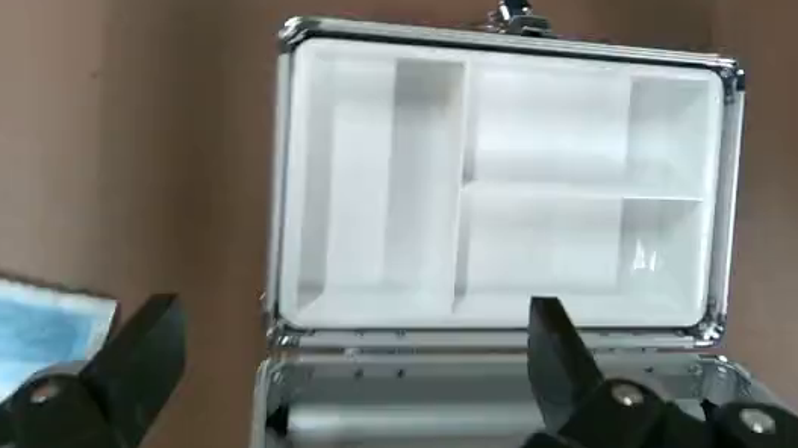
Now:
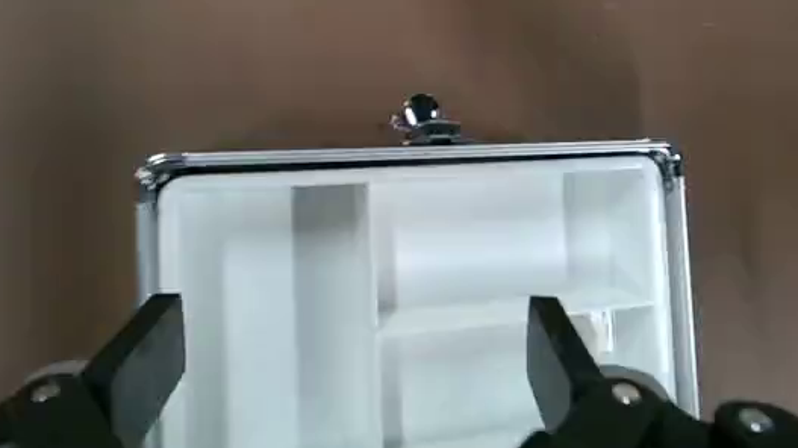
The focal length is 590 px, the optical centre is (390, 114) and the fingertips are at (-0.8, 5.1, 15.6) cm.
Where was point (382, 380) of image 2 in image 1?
[459, 233]
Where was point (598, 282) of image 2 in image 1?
[652, 175]
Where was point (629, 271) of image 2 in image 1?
[682, 169]
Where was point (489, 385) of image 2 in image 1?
[546, 254]
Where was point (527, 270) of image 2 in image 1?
[590, 158]
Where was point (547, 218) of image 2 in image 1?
[614, 114]
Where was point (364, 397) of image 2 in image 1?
[440, 246]
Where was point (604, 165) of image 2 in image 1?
[674, 74]
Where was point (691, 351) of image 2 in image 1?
[728, 245]
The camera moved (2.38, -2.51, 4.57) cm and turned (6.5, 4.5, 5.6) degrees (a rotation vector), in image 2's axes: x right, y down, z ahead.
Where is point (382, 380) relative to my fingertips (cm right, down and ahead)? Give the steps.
Match in image 1: (459, 233)
Lens distortion: small
Corrected for the turn = (459, 233) rotated by (-6.5, -4.5, -5.6) degrees = (429, 298)
Shift in y = 298 - 380 = -82 px
Pixels from centre = 298 - 114 = 184 px
Depth = (focal length * move down - pixels from centre * move ahead) / shift = (590 * (-2.51) - 184 * 4.57) / (-82) = (-1480.9 - 840.88) / (-82) = -2321.78 / (-82) = 28.3 cm
Right of the camera = (x - centre x) * depth / focal length = (382 - 390) * 28.3 / 590 = -0.4 cm
Down from the camera = (y - centre y) * depth / focal length = (380 - 114) * 28.3 / 590 = 12.8 cm
From the fingertips = (right, down, depth) - fingertips = (-0.4, 12.8, 28.3) - (-0.8, 5.1, 15.6) = (0.4, 7.7, 12.7) cm
Between the fingers? no
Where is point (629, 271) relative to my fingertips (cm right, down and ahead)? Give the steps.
Match in image 1: (682, 169)
Lens distortion: small
Corrected for the turn = (682, 169) rotated by (-6.5, -4.5, -5.6) degrees = (637, 208)
Shift in y = 208 - 271 = -63 px
Pixels from centre = 208 - 114 = 94 px
Depth = (focal length * move down - pixels from centre * move ahead) / shift = (590 * (-2.51) - 94 * 4.57) / (-63) = (-1480.9 - 429.58) / (-63) = -1910.48 / (-63) = 30.3 cm
Right of the camera ~ 12.4 cm
Down from the camera ~ 8.2 cm
From the fingertips = (right, down, depth) - fingertips = (12.4, 8.2, 30.3) - (-0.8, 5.1, 15.6) = (13.2, 3.1, 14.7) cm
Between the fingers? no
